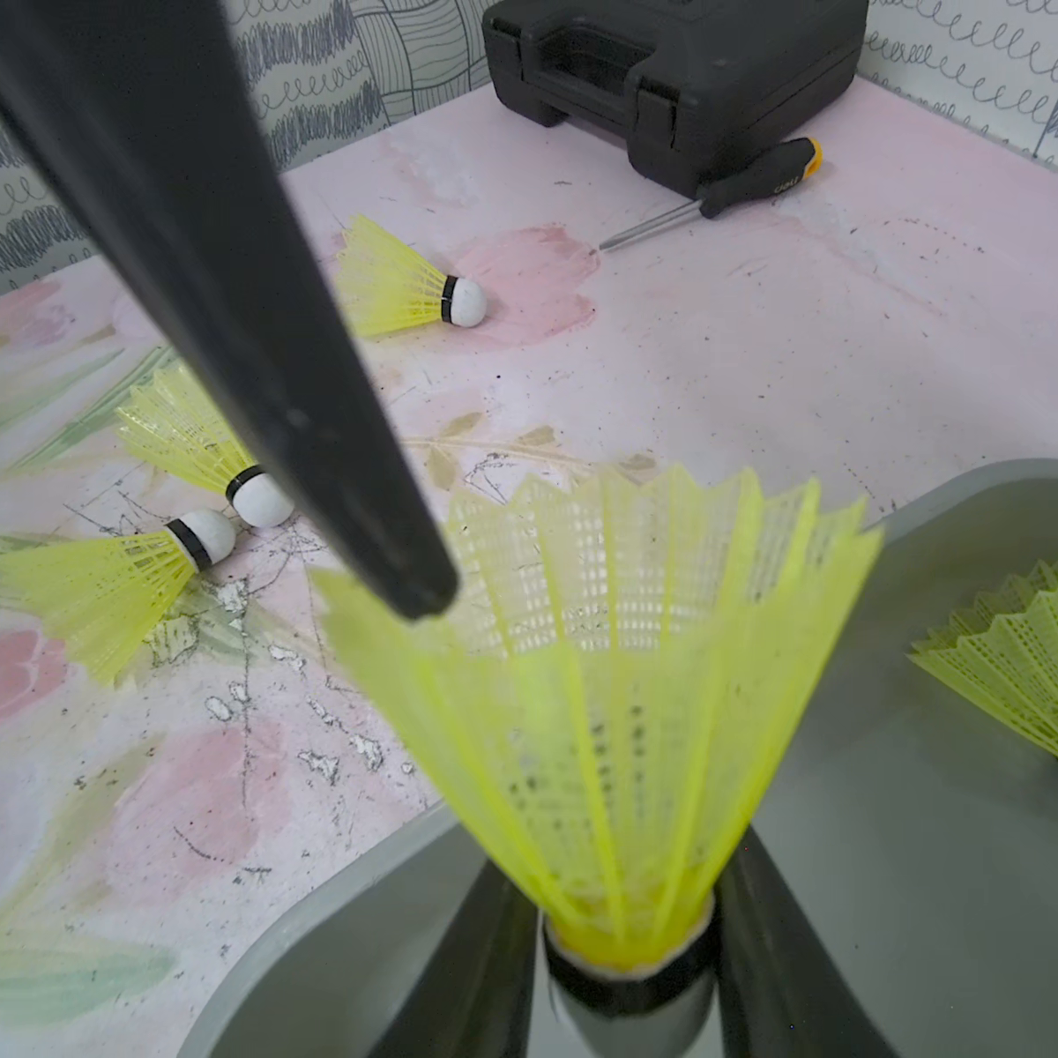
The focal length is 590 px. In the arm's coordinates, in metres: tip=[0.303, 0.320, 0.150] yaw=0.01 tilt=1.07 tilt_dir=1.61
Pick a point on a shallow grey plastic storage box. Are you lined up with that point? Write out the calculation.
Shallow grey plastic storage box: at (971, 869)
Going straight down, the gripper lands at: (640, 911)
Error right in the image ≈ 0.112 m
Error up in the image ≈ 0.012 m
Image right, in the arm's axes = (cos(yaw), sin(yaw)) = (cos(0.01), sin(0.01)) = (1.000, 0.010)
Image up, in the arm's axes = (-sin(yaw), cos(yaw)) = (-0.010, 1.000)
Move = error right × image right + error up × image up = 0.112 × (1.000, 0.010) + 0.012 × (-0.010, 1.000) = (0.112, 0.013) m
Target = tip + move = (0.303, 0.320) + (0.112, 0.013) = (0.415, 0.333) m
Length of the move = √(0.112² + 0.013²) = 0.113 m
Lined up (within 0.02 m)? 0.113 ≥ 0.02, so no
